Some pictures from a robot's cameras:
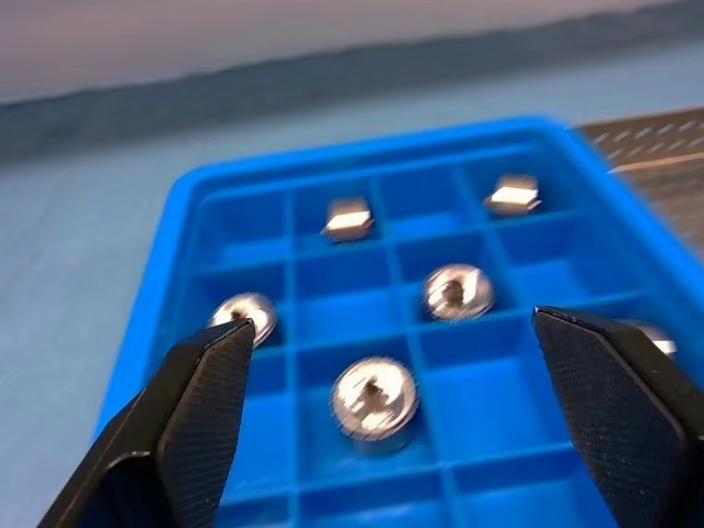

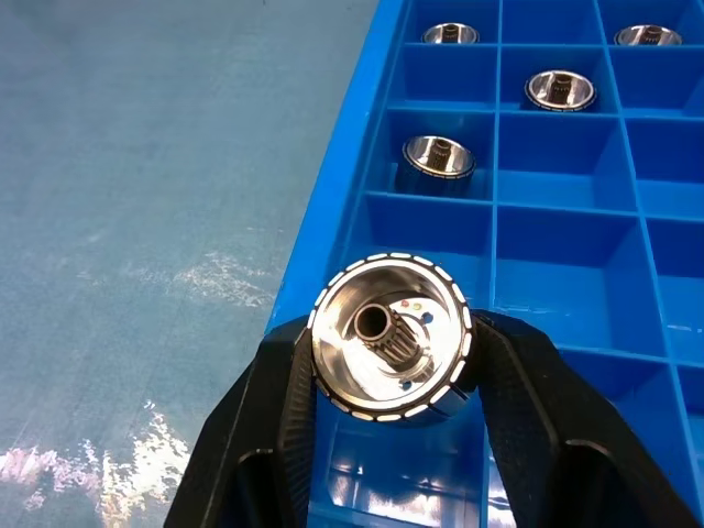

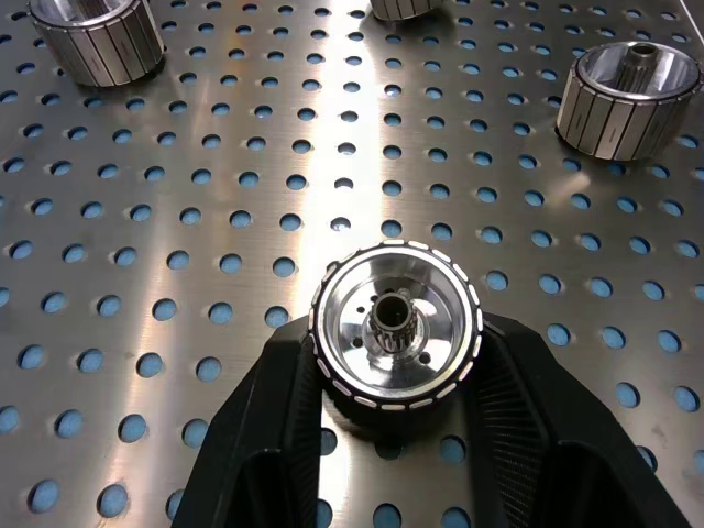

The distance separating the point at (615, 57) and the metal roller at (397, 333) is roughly 13cm.
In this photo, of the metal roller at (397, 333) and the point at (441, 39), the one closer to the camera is the metal roller at (397, 333).
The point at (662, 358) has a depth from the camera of 11cm.
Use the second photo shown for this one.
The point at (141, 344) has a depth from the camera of 19cm.
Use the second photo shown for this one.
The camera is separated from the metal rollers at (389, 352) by 10cm.
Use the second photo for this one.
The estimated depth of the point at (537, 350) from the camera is 8cm.
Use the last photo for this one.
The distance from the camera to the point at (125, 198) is 14cm.
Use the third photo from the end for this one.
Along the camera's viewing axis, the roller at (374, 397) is 18cm out.
